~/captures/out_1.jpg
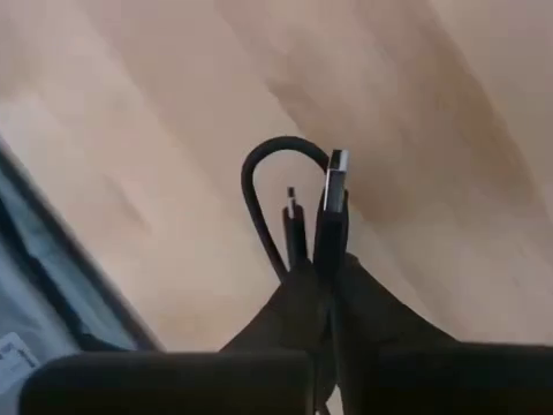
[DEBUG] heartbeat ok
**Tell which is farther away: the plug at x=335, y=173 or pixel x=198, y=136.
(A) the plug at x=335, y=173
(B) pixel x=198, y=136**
B

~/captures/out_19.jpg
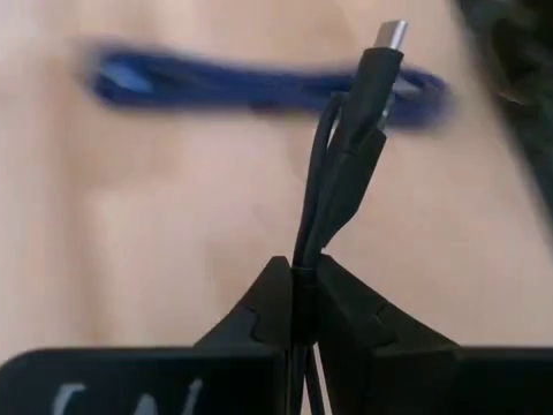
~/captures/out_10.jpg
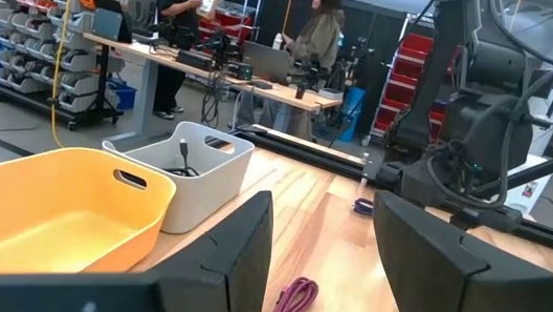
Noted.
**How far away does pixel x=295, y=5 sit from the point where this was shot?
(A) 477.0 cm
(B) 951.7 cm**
A

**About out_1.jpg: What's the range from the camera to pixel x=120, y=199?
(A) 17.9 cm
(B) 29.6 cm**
A

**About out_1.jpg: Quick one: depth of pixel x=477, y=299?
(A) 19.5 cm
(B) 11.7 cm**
B

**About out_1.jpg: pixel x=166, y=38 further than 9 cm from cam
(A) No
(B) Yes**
B

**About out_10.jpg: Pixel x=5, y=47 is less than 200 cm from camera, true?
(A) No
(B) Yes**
A

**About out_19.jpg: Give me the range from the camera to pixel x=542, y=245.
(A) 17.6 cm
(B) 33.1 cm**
A

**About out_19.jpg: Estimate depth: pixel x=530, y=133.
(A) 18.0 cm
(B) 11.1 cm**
A

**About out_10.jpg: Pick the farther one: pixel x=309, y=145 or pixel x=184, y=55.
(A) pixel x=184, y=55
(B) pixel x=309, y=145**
A

